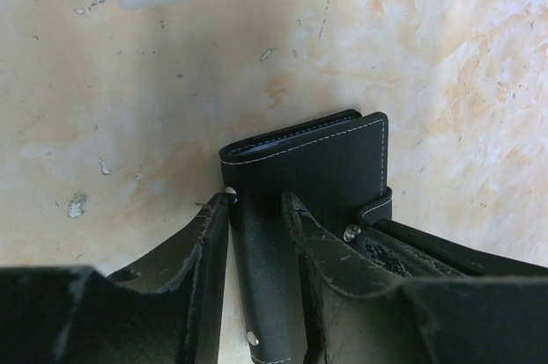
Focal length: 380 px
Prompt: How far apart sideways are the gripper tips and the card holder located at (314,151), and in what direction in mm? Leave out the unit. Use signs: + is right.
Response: 24

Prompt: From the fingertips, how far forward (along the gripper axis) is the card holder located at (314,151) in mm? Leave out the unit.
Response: 17

